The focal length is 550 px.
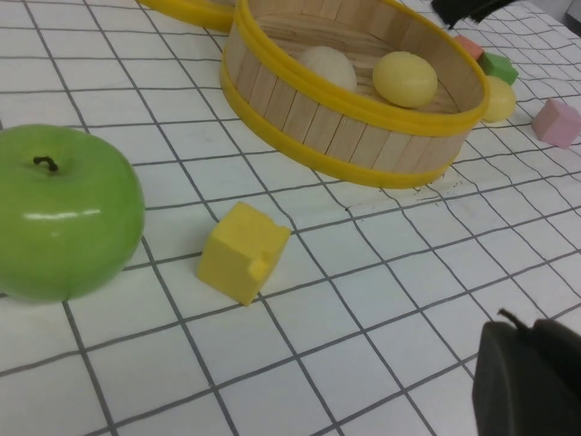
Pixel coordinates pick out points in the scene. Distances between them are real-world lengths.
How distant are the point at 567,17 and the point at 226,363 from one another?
4.118ft

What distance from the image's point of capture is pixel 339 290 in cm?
33.2

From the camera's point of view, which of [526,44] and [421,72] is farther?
[526,44]

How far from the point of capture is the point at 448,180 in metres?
0.458

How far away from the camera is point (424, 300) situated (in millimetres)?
349

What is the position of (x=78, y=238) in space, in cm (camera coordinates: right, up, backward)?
(-8.8, -0.8, -23.0)

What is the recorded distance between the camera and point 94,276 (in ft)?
0.809

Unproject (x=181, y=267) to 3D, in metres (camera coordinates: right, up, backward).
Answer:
(-0.060, -0.028, -0.305)

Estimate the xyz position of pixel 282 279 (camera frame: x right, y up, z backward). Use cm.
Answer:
(-0.5, -3.6, -32.3)

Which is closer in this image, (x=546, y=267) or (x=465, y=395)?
(x=465, y=395)

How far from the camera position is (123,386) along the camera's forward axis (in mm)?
248

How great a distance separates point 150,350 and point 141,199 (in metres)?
0.072

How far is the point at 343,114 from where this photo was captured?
1.229 ft

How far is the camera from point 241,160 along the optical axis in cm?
39.0

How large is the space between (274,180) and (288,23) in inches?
7.05

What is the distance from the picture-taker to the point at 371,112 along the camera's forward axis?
0.371 meters

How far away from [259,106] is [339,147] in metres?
0.067

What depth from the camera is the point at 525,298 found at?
1.242 ft

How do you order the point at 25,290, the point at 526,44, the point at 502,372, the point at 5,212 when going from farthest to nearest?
the point at 526,44
the point at 25,290
the point at 5,212
the point at 502,372

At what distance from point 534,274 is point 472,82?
0.579 feet

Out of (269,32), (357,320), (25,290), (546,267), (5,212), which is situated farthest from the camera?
(269,32)

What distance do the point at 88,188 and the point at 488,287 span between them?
0.271m

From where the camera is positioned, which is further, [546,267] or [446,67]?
[446,67]
